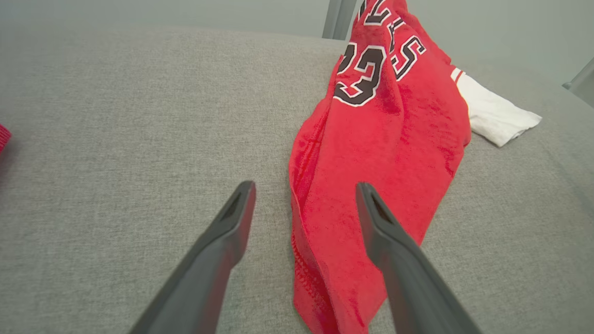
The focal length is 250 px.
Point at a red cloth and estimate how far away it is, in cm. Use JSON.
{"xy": [383, 136], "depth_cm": 21.4}
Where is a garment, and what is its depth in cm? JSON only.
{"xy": [500, 121], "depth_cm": 28.1}
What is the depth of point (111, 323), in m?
0.13
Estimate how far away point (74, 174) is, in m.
0.17
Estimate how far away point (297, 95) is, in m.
0.26
